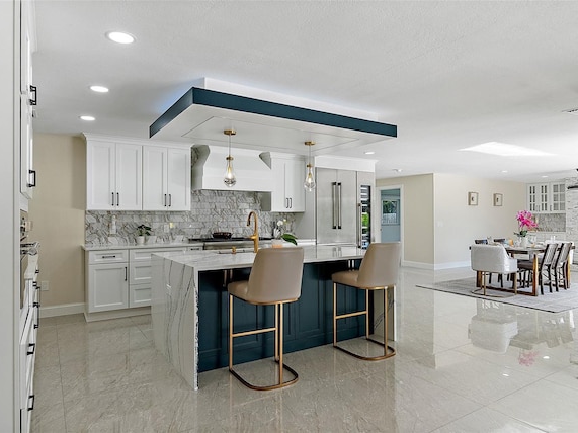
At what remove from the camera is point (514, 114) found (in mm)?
4403

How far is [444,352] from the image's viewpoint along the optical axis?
3.79m

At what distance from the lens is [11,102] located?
1413 millimetres

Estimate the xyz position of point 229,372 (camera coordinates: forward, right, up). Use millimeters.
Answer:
(3331, -499, -1305)

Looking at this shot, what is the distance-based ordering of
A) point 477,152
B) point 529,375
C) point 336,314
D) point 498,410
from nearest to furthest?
point 498,410 < point 529,375 < point 336,314 < point 477,152

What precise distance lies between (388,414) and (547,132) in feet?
14.8

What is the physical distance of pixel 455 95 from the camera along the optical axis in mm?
3756

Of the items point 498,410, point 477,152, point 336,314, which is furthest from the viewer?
point 477,152

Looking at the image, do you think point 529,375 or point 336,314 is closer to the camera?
point 529,375

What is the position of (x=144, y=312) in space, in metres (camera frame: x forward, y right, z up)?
(5.52, -2.00, -1.32)

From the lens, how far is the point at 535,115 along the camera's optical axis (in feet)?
14.6

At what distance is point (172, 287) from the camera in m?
3.46

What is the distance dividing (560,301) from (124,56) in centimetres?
670

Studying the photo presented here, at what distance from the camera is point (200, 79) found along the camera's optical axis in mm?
3253

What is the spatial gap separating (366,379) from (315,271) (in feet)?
3.89

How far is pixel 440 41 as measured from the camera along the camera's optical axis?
2.60m

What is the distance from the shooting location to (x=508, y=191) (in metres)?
11.8

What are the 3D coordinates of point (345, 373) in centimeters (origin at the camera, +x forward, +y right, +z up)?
(327, 46, -129)

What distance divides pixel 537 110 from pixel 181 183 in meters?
4.55

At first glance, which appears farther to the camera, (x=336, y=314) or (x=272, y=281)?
(x=336, y=314)

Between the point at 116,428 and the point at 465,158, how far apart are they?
7.00 m

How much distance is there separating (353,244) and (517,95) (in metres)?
3.91

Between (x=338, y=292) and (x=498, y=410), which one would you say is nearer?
(x=498, y=410)
